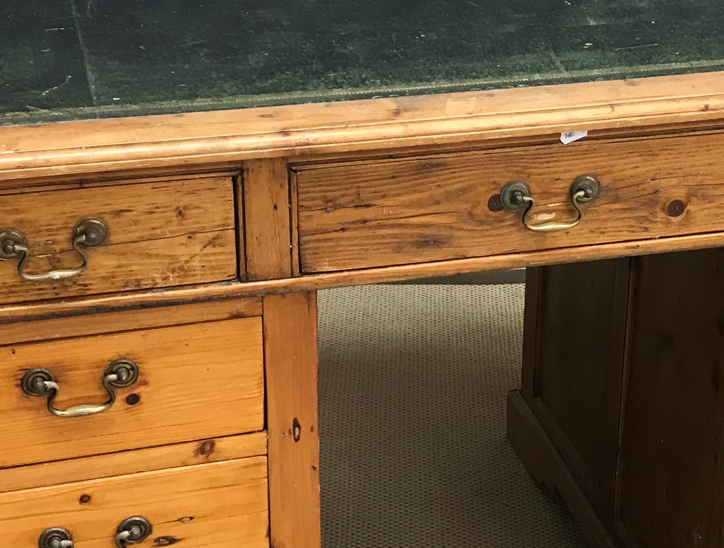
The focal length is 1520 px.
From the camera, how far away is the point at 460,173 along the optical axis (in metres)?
1.51

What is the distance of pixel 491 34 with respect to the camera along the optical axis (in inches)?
66.1

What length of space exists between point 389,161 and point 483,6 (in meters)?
0.37

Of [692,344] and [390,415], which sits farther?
[390,415]

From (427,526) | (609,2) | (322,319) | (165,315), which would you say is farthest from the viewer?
(322,319)

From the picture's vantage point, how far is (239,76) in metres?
1.57

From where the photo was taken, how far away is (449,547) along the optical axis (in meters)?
2.33

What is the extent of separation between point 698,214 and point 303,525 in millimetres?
542

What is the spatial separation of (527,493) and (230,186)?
1158 mm

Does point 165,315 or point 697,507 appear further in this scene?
point 697,507

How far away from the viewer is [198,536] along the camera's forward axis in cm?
163

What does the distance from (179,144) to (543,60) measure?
42 centimetres

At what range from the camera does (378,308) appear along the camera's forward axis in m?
3.03

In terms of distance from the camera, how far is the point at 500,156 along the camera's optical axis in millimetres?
1516

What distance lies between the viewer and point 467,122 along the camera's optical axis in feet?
4.81

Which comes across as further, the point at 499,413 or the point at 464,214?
the point at 499,413

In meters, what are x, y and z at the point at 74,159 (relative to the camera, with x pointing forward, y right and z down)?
(1.39, -0.26, -0.10)

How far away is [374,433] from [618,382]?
2.04 feet

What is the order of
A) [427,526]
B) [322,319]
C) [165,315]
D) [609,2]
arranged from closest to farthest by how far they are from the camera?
1. [165,315]
2. [609,2]
3. [427,526]
4. [322,319]

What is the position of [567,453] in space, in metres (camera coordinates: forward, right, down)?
(2.35, 0.32, 0.28)

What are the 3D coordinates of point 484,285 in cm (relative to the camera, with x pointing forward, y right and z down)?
(311, 25, 2)

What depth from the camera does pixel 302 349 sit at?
61.8 inches

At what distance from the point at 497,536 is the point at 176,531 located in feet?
2.80
